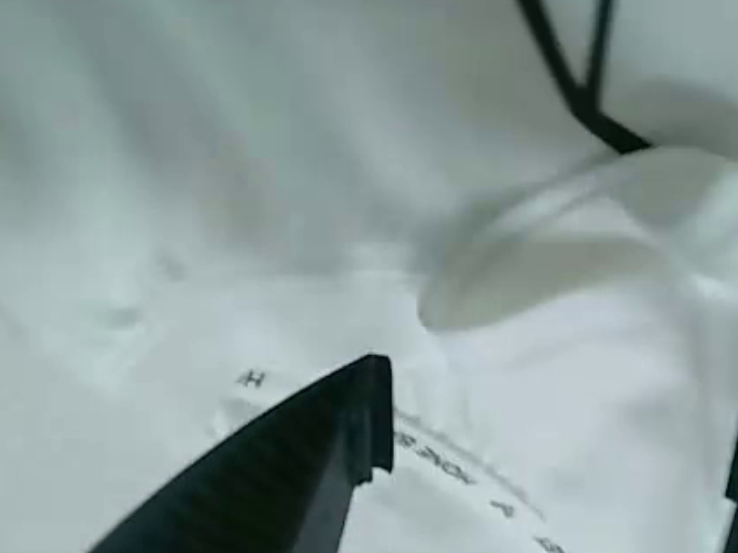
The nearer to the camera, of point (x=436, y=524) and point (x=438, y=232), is point (x=438, y=232).
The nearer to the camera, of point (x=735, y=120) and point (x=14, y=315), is point (x=735, y=120).
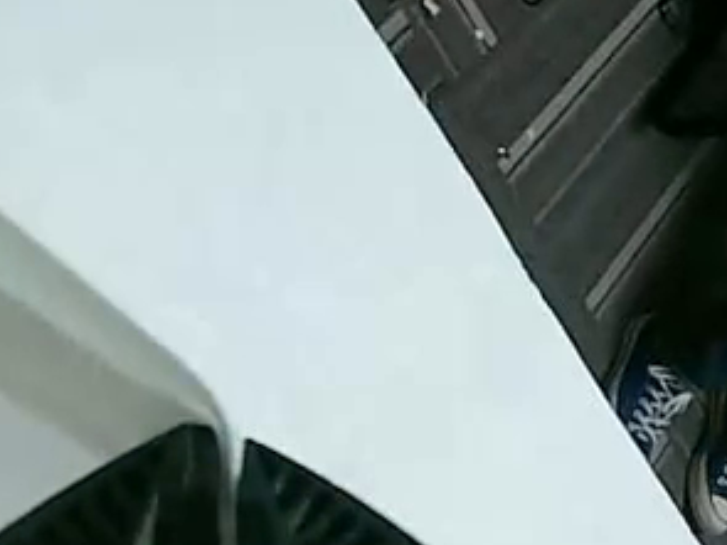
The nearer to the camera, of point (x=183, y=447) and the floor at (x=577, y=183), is point (x=183, y=447).
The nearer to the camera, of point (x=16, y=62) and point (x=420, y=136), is point (x=16, y=62).
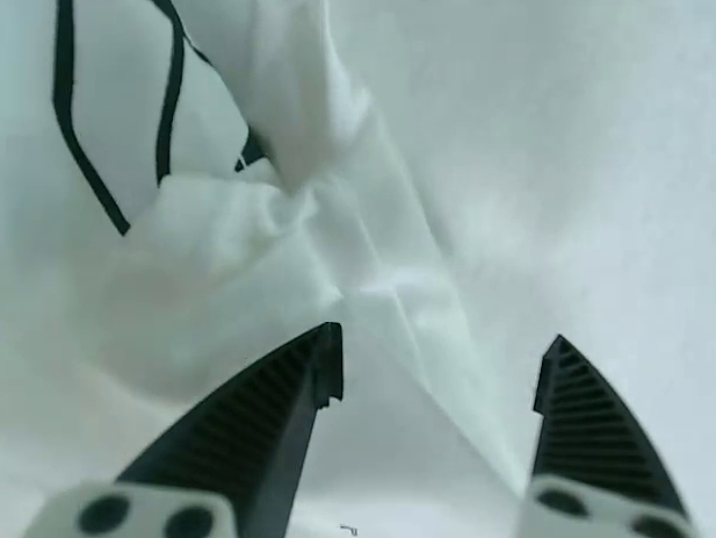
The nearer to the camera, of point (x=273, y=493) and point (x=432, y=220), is point (x=273, y=493).
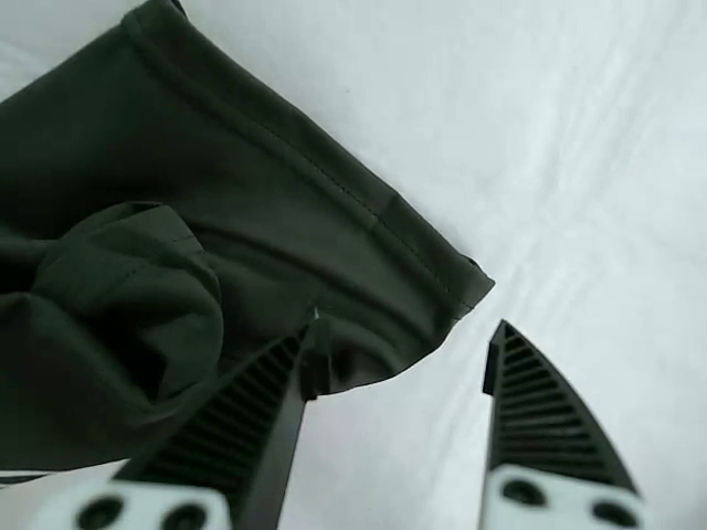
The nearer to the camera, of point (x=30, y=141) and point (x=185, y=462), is point (x=185, y=462).
